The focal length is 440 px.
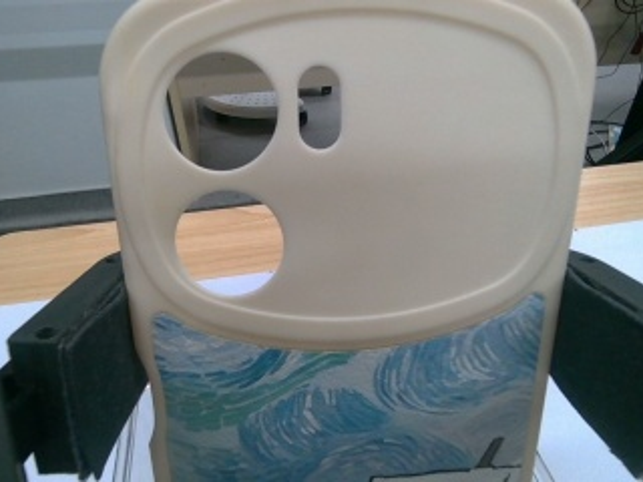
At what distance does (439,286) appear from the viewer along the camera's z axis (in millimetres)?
76

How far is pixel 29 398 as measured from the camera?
0.061 metres

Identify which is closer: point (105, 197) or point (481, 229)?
point (481, 229)

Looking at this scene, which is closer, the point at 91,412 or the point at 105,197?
the point at 91,412

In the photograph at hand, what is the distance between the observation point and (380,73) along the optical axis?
0.218 feet

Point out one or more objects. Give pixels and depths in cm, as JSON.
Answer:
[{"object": "phone case", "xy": [354, 250], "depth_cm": 7.3}]

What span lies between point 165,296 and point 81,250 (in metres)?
0.259

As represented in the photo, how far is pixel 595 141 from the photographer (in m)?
1.662

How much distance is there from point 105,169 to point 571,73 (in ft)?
4.462

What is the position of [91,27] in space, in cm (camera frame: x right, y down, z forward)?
(-55.5, -51.7, 101.4)

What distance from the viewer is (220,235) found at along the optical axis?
30.7cm

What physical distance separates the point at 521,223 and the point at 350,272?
30 millimetres

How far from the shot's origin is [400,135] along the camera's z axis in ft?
0.226

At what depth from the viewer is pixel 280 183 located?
0.070m

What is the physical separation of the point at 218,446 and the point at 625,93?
1880 mm

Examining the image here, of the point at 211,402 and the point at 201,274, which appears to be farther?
the point at 201,274

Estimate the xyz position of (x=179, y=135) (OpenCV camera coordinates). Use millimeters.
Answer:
(-421, -313, 1269)

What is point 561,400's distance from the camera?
0.200 meters
